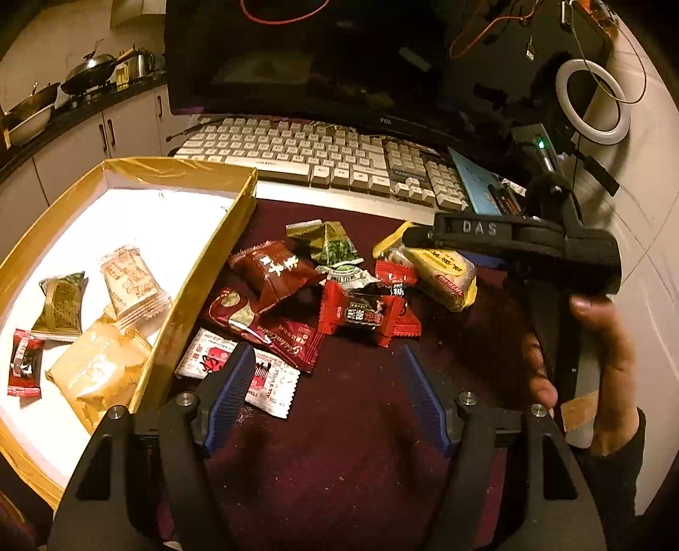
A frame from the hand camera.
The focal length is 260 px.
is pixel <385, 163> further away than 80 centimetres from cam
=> no
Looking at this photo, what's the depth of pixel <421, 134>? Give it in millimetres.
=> 368 millimetres.
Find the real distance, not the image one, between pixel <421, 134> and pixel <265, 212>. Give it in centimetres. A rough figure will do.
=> ~30 centimetres
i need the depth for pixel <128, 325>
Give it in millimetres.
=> Approximately 133 millimetres.
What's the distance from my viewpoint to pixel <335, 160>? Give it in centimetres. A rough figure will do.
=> Close to 31 centimetres.
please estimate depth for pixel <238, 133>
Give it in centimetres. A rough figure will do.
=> Approximately 31 centimetres.
